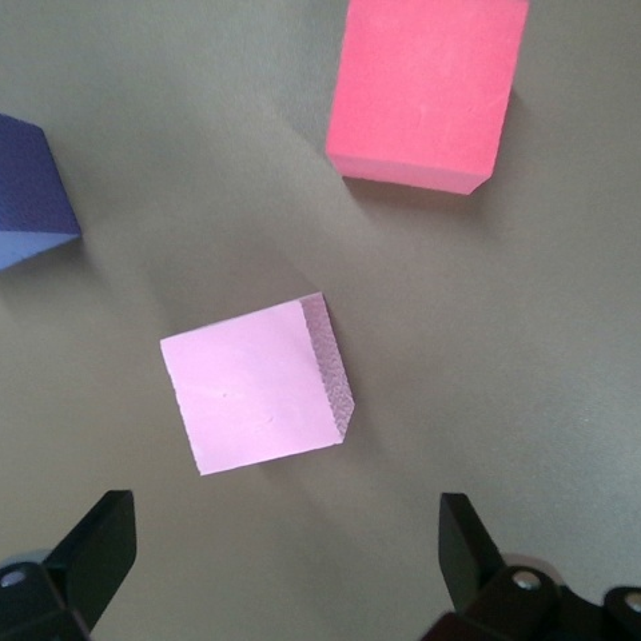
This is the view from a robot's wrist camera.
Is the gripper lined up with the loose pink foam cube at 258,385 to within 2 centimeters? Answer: no
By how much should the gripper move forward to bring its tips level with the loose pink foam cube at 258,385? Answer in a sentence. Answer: Looking down the gripper's axis, the fingertips are behind the loose pink foam cube at 258,385 by 4.7 centimeters.
